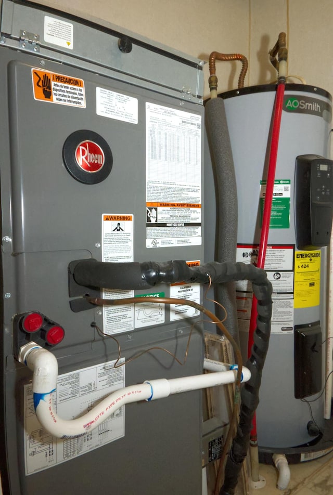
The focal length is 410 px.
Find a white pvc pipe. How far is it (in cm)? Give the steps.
Location: (111, 402)
Endpoints: (34, 395), (250, 377)
Apparent size = sqrt((250 - 34)^2 + (395 - 377)^2) = 217 px
True size ≈ 35.6 cm
Depth = focal length * true size / apparent size = 410 * 35.6 / 217 = 67.3 cm
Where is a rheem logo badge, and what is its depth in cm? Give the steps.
Location: (89, 156)
Endpoints: (81, 142), (98, 171)
Apparent size = sqrt((98 - 81)^2 + (171 - 142)^2) = 34 px
True size ≈ 6.1 cm
Depth = focal length * true size / apparent size = 410 * 6.1 / 34 = 73.6 cm
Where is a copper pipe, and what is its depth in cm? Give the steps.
Location: (279, 51)
Endpoints: (274, 68), (283, 33)
Apparent size = sqrt((283 - 274)^2 + (68 - 33)^2) = 36 px
True size ≈ 10.6 cm
Depth = focal length * true size / apparent size = 410 * 10.6 / 36 = 120.7 cm
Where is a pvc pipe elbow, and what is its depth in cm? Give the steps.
Location: (42, 369)
Endpoints: (38, 347), (48, 393)
Apparent size = sqrt((48 - 38)^2 + (393 - 347)^2) = 47 px
True size ≈ 7.3 cm
Depth = focal length * true size / apparent size = 410 * 7.3 / 47 = 63.7 cm
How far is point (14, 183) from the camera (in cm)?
68.4
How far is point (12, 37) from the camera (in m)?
0.684
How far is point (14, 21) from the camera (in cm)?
68.2
